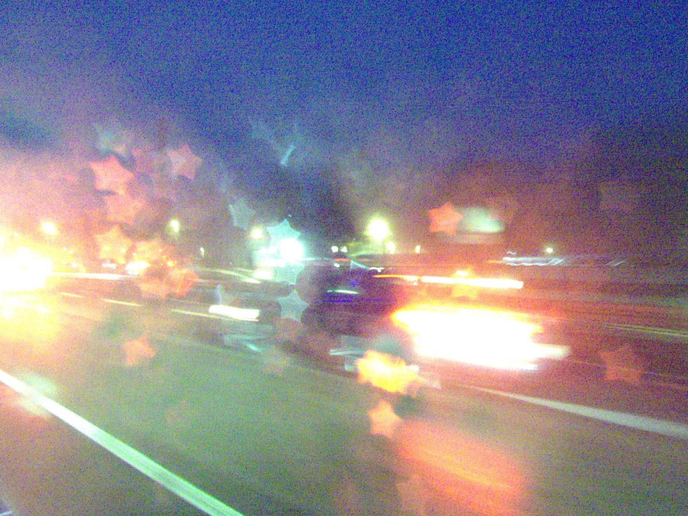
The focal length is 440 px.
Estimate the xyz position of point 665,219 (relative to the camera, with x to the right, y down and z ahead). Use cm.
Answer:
(1488, -177, 2148)

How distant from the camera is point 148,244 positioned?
5798 centimetres

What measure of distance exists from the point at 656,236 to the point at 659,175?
10.3 ft

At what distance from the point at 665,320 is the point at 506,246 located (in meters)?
19.3

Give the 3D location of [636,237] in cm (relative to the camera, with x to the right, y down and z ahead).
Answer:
(1408, -96, 2226)

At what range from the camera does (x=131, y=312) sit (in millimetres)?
13657

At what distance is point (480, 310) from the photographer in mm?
4688

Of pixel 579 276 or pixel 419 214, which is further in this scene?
pixel 579 276

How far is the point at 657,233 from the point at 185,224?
1670 inches

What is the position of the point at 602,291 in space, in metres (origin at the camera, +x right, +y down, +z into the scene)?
(22.00, 2.80, 39.17)

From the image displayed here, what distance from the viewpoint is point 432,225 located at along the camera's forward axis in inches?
1083

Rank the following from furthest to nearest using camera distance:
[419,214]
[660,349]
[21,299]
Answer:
[419,214] > [21,299] > [660,349]

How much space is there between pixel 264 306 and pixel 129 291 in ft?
68.0

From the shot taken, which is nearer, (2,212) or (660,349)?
(660,349)

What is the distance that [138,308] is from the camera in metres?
15.1

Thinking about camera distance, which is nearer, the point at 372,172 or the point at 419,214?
the point at 419,214

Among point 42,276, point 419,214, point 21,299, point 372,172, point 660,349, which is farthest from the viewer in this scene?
point 372,172

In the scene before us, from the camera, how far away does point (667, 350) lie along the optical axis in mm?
7216

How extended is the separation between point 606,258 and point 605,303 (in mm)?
50777

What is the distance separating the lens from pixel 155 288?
2243 cm

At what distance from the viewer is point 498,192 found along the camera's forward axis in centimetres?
2518

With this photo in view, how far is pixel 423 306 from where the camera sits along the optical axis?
503 cm

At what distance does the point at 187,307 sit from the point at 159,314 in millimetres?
2028
